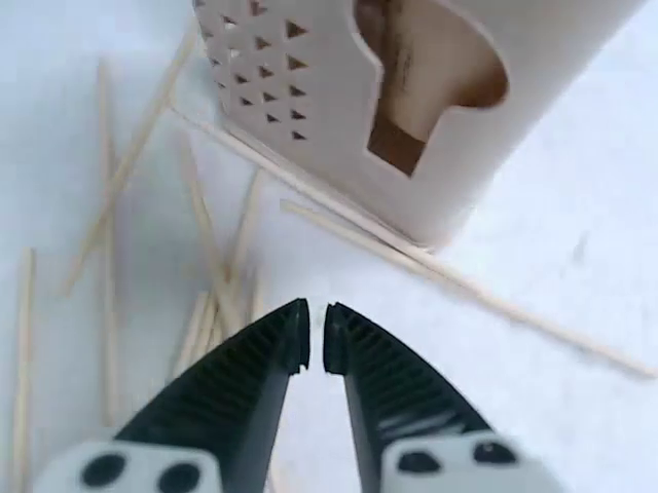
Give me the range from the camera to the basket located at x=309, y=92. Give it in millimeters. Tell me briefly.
Looks like 173 millimeters.
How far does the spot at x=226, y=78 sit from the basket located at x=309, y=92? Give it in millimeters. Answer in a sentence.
It comes to 53 millimeters.
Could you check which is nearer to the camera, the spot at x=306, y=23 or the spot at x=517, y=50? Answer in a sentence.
The spot at x=517, y=50 is nearer the lens.
